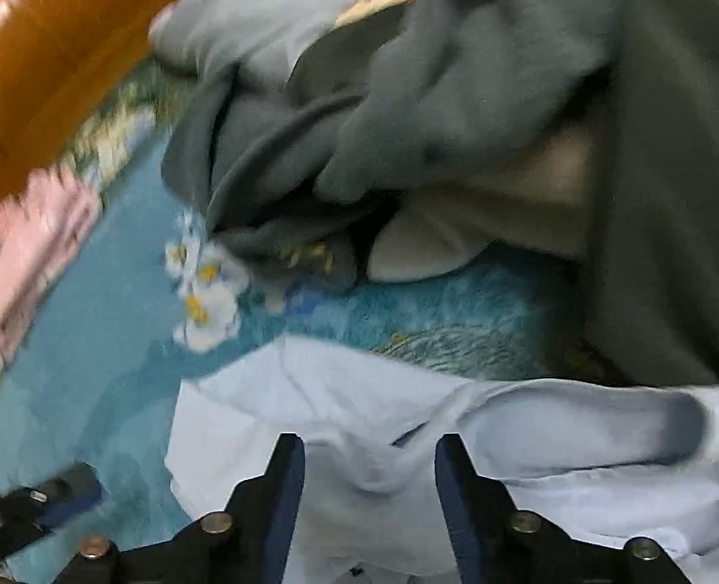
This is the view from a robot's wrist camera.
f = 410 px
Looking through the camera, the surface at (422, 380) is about 0.211 m away.
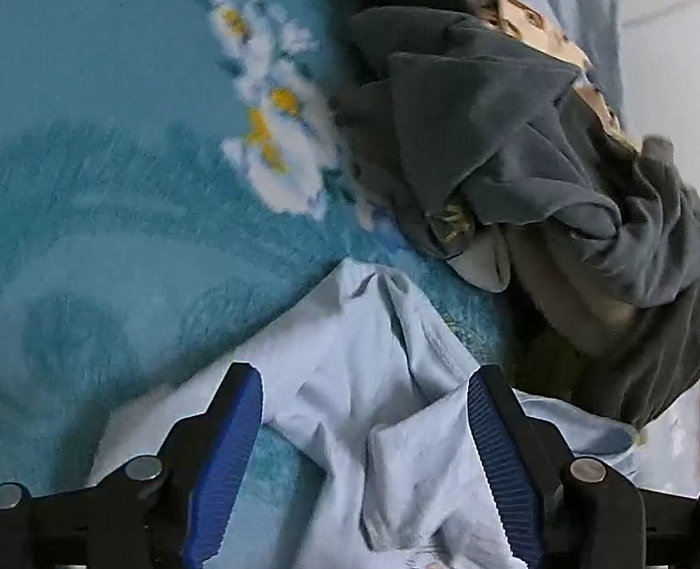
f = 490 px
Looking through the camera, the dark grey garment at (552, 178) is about 0.295 m away.
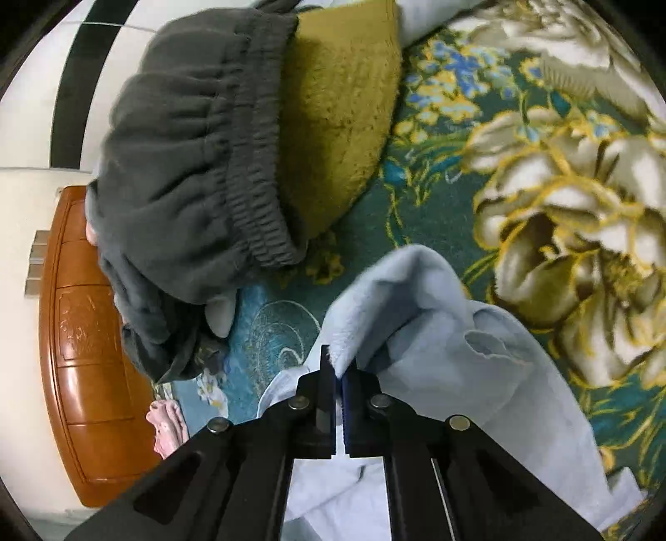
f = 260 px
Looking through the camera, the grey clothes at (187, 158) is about 0.128 m away.
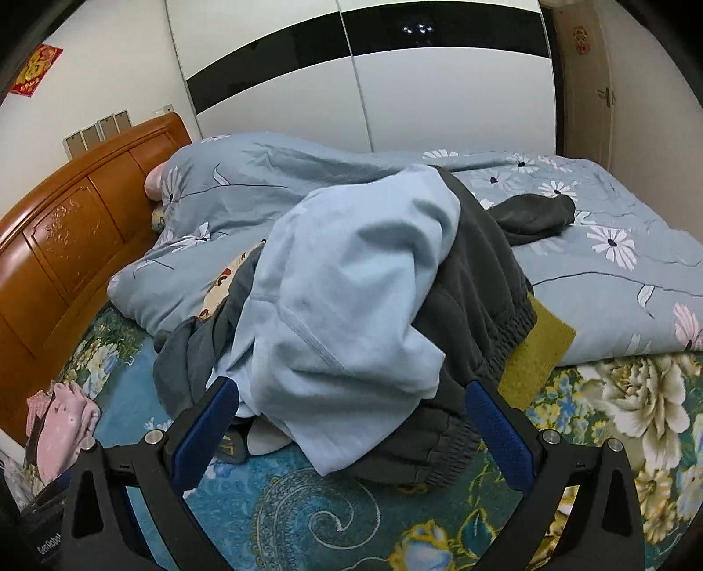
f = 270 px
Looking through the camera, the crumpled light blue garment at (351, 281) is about 0.142 m away.
